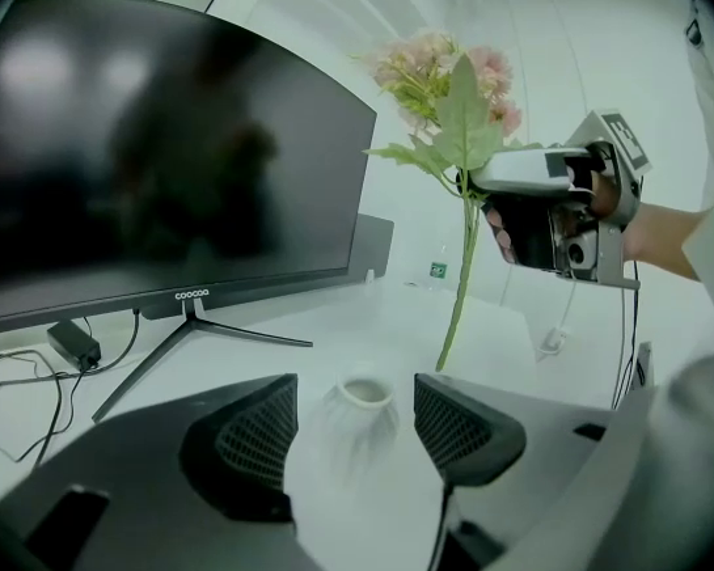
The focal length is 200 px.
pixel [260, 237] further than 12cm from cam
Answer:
yes
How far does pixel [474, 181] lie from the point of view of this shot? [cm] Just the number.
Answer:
12
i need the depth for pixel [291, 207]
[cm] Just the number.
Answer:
28
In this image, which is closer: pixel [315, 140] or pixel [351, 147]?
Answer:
pixel [315, 140]
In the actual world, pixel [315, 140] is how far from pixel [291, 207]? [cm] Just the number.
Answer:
11
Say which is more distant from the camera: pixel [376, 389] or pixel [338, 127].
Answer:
pixel [338, 127]
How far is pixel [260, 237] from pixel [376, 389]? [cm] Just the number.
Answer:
25
